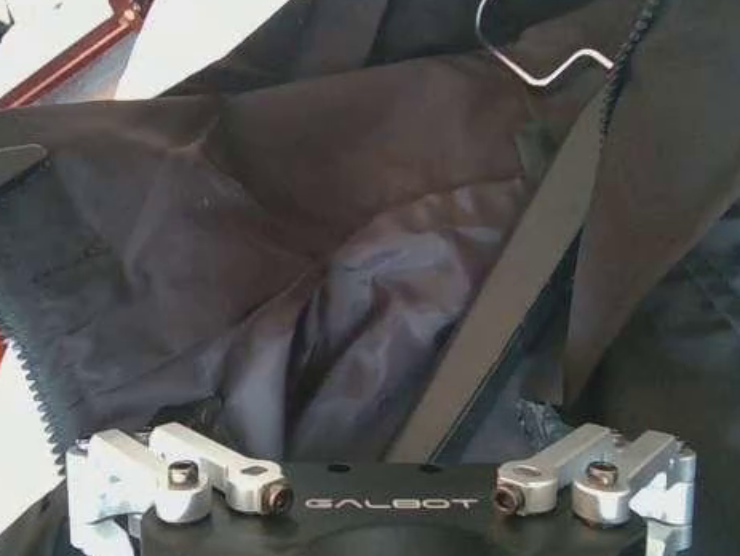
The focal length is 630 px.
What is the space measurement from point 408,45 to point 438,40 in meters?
0.015

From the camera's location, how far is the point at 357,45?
0.310 metres

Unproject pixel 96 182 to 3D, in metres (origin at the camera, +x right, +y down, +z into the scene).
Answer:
(-0.092, -0.032, 0.204)

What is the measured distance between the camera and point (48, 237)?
0.629 feet

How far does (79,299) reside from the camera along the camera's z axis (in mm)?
201

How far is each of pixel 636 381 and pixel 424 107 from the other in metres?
0.154

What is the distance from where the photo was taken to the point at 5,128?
0.617 ft

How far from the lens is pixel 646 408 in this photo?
187 mm

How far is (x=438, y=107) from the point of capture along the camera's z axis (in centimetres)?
28.7

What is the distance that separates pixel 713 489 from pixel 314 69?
0.813 ft

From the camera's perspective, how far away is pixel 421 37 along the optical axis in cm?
31.4

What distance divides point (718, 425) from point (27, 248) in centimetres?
20.6

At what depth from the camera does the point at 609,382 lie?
7.76 inches

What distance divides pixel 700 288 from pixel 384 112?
0.500 feet

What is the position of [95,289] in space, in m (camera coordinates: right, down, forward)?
(-0.092, 0.004, 0.205)

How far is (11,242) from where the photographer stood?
0.597ft

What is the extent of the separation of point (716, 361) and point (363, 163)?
16.1cm

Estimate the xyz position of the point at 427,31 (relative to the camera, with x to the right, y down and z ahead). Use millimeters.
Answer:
(29, -124, 313)
